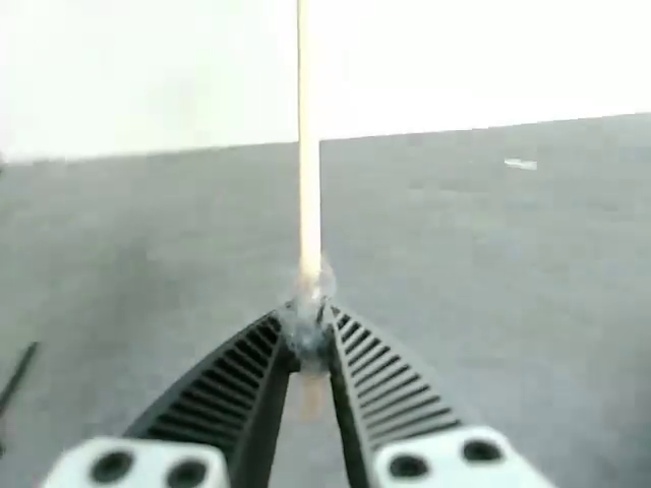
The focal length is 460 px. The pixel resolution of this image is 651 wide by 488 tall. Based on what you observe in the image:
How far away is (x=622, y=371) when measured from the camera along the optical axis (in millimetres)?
320

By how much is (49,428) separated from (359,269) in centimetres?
27.9

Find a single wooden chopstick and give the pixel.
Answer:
[307,153]

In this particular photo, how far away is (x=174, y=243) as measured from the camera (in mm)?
435

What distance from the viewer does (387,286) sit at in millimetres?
378

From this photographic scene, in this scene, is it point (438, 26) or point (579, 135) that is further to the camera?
point (579, 135)

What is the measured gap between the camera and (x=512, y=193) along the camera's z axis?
15.54 inches

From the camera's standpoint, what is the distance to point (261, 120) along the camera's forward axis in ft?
1.57

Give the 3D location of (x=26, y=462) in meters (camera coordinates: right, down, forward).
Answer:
(-0.231, 0.169, 0.353)

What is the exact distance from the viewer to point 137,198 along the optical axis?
46.8 cm

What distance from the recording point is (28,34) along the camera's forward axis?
1.436ft

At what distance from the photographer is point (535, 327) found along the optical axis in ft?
1.12

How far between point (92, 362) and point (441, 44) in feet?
1.27

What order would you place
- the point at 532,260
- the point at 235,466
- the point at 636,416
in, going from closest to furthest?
1. the point at 235,466
2. the point at 636,416
3. the point at 532,260

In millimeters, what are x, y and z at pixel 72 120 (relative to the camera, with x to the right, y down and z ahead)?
(-281, -136, 512)

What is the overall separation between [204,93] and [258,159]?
0.09 meters

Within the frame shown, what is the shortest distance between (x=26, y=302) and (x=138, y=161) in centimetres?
17.5

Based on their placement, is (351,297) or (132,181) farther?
(132,181)
